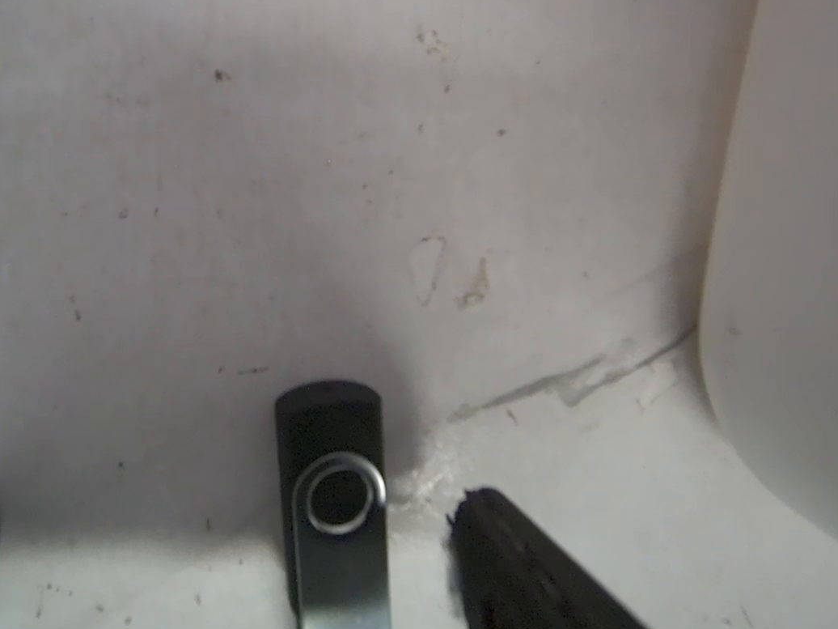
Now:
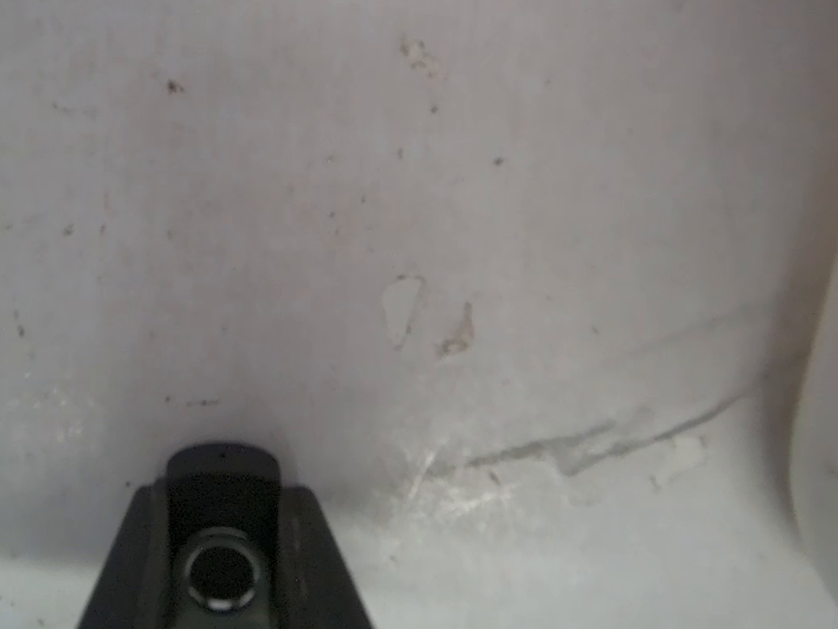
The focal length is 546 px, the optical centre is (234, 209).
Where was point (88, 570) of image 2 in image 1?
[148, 547]
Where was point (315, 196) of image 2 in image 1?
[349, 170]
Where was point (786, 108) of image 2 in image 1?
[719, 78]
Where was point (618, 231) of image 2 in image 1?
[599, 186]
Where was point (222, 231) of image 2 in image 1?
[267, 206]
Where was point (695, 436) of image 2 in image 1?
[668, 361]
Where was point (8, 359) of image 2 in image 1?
[64, 344]
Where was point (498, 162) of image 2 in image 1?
[502, 132]
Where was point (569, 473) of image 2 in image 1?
[571, 403]
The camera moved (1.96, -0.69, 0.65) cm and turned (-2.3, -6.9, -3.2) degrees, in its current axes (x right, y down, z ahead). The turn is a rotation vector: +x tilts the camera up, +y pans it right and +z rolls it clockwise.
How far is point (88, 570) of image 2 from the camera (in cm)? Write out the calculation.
Same point in image 1: (148, 547)
Lens distortion: small, but non-square pixels can throw off triangulation
Estimated depth ≈ 10.1 cm
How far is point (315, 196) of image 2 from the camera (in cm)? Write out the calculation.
Same point in image 1: (349, 170)
Lens distortion: small
Without the rotation = (349, 170) rotated by (2.3, 6.9, 3.2) degrees = (423, 155)
Parallax in x = 423 - 315 = 108 px
Pixels from centre = 423 - 234 = 189 px
Depth = (focal length · move right - pixels from centre · move ahead) / parallax = (546 · 1.96 - 189 · 0.65) / 108 = (1070.16 - 122.85) / 108 = 947.31 / 108 = 8.8 cm
